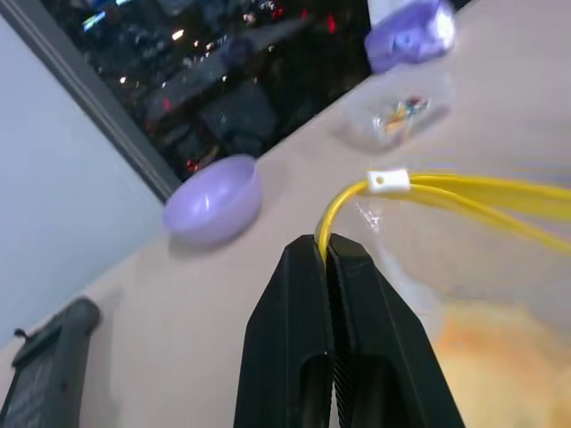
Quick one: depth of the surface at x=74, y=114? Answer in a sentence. The distance between the lens and the surface at x=74, y=114 is 59.6 centimetres.
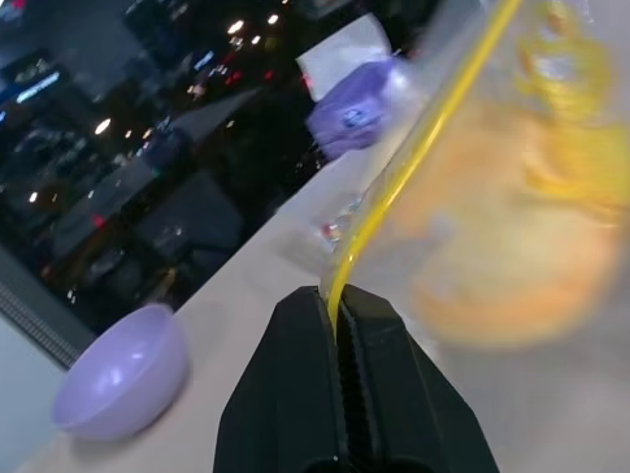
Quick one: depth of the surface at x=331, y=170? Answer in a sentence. The distance between the lens and the surface at x=331, y=170 is 60.8 centimetres.
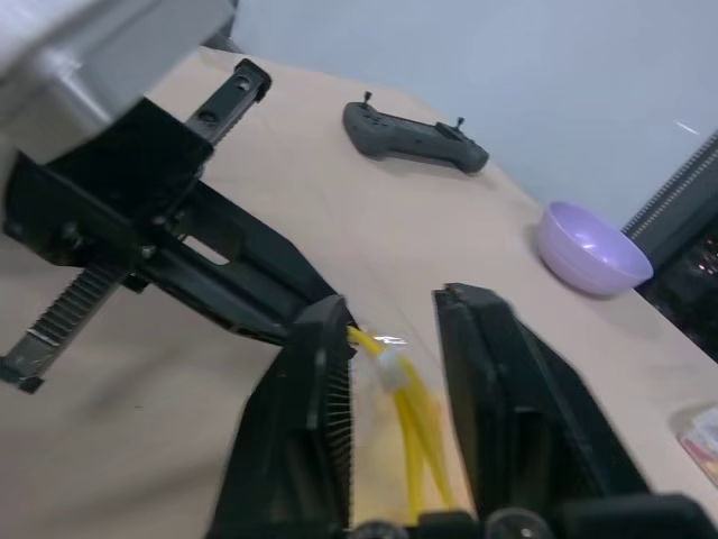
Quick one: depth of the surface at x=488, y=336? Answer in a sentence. The distance between the lens and the surface at x=488, y=336 is 7.1 centimetres.
